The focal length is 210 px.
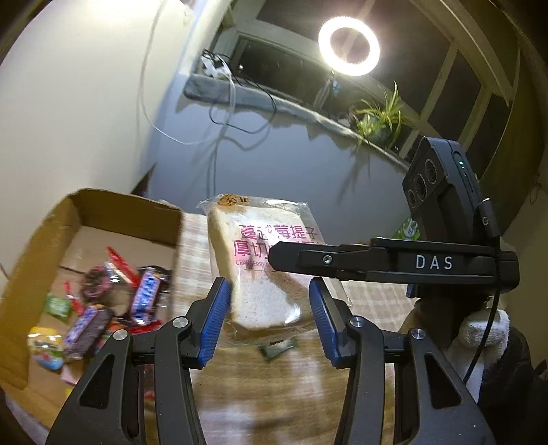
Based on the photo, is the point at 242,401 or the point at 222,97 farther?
the point at 222,97

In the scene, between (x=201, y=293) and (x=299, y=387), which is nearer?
(x=299, y=387)

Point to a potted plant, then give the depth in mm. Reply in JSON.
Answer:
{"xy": [380, 116], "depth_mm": 622}

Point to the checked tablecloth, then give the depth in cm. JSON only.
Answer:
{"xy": [370, 294], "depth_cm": 34.1}

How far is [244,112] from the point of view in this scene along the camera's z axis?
572mm

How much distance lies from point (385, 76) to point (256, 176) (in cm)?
135.1

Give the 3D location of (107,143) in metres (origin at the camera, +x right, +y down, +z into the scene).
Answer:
(-0.304, -0.157, 0.284)

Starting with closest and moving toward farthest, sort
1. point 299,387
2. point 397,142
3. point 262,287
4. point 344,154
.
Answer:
point 262,287
point 299,387
point 344,154
point 397,142

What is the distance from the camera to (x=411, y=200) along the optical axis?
15.5 centimetres

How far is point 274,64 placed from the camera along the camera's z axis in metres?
1.041

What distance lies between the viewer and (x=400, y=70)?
1.035 meters

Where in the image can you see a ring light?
(349, 46)

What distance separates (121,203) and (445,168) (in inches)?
12.41

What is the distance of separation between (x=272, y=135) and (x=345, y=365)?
0.666 meters

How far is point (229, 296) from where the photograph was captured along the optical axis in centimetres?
11.2

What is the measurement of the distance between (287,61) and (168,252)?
1.359 m

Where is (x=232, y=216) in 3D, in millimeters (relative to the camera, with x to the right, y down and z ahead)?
(-27, -9, 154)

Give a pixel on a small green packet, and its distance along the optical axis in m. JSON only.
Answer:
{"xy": [277, 348], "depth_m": 0.207}

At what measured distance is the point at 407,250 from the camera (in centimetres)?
7.7

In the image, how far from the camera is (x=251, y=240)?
143mm

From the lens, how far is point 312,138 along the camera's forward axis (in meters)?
0.645

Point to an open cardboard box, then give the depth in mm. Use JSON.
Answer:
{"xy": [102, 212], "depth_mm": 211}
